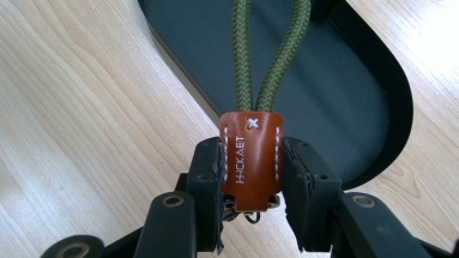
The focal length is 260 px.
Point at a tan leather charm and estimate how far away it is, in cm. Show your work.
Position in the image: (249, 129)
Edge pixels: (251, 112), (251, 211)
Apparent span = 211 - 112 = 99 px
True span ≈ 3.2 cm
Distance = focal length × true span / apparent span = 260 × 3.2 / 99 = 8.4 cm
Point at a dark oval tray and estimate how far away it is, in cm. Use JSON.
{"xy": [343, 100], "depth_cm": 25.0}
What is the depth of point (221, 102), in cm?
24.6
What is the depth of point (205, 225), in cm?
7.5
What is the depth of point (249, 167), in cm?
8.5
